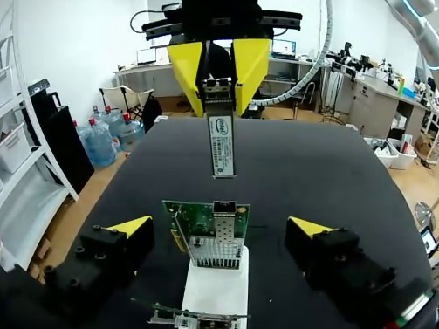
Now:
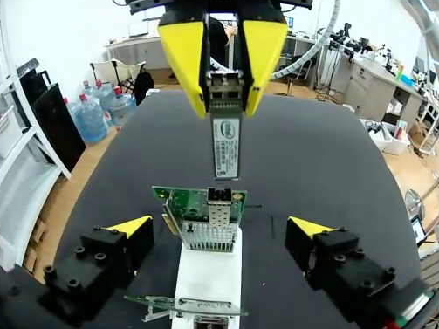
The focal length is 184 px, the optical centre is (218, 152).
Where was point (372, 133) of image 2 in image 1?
[378, 150]
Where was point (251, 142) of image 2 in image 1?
[257, 165]
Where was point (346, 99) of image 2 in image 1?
[350, 119]
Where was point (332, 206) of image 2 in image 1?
[338, 222]
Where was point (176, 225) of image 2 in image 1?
[184, 240]
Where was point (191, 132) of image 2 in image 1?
[199, 156]
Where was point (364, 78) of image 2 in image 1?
[367, 97]
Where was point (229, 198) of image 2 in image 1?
[233, 210]
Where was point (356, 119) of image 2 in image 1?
[359, 137]
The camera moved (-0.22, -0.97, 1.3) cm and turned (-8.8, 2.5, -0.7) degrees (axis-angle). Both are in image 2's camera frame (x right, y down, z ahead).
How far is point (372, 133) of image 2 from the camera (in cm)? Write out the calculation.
Same point in image 1: (378, 150)
Lens distortion: too large to triangulate
Estimated depth ~ 133.2 cm
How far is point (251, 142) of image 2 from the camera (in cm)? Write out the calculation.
Same point in image 1: (257, 165)
Lens distortion: small
Without the rotation = (257, 165) rotated by (8.8, -2.5, 0.7) degrees = (249, 137)
Parallax in y = 137 - 142 = -5 px, too small to triangulate
Estimated depth ~ 37.7 cm
